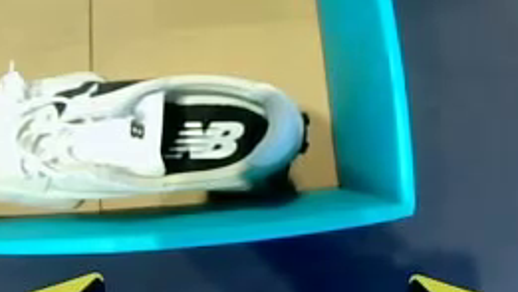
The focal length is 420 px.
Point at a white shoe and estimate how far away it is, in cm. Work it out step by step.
Position in the image: (122, 142)
Endpoints: (126, 198), (129, 81)
Span in pixels = sqrt((129 - 126)^2 + (198 - 81)^2) = 117 px
Real span: about 7.6 cm
Distance = focal length * real span / span in pixels = 420 * 7.6 / 117 = 27.3 cm
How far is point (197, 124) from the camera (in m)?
0.310
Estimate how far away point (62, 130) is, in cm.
26.0
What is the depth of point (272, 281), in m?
0.355
